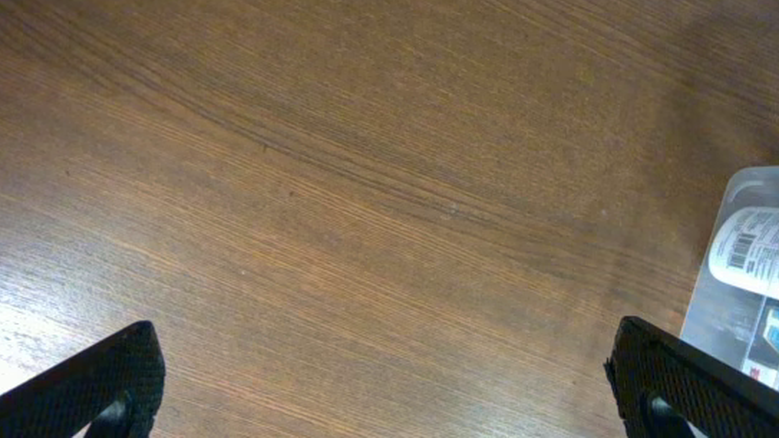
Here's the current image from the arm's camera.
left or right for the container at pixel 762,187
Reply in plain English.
The answer is right.
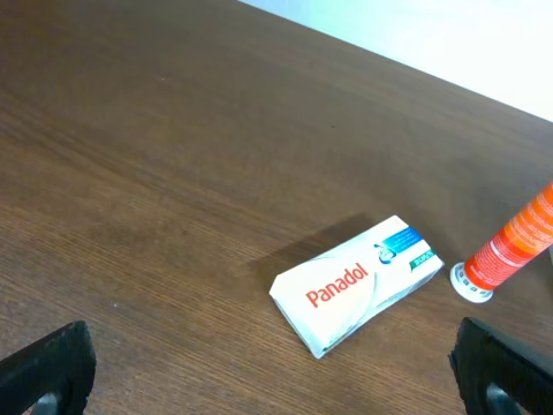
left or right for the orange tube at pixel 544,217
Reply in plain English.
The answer is right.
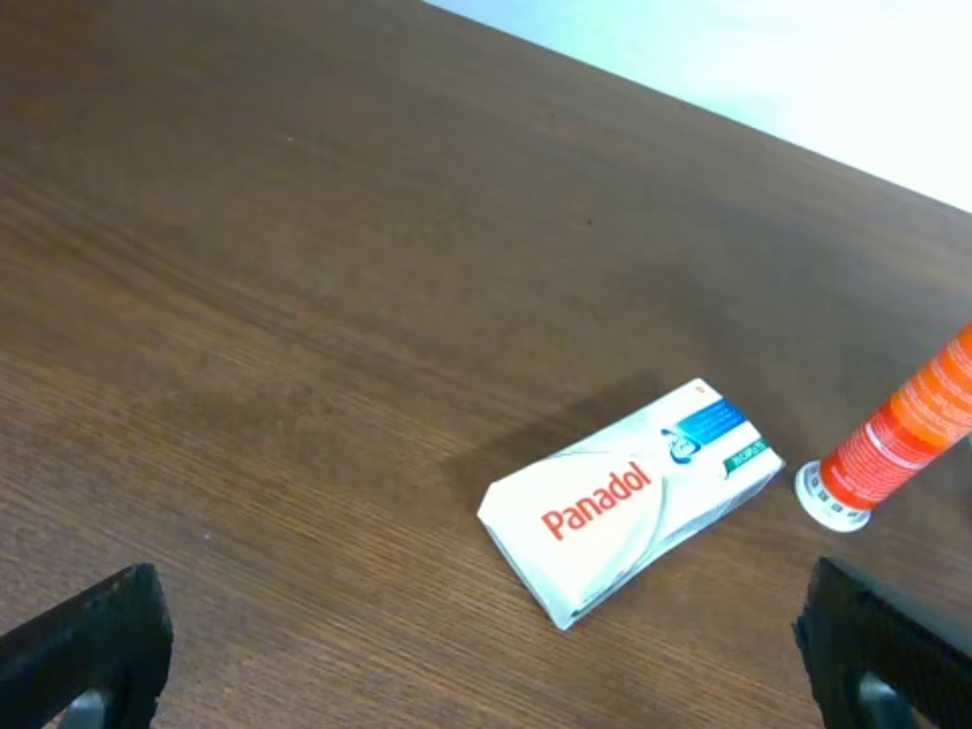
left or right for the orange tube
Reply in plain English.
The answer is right.
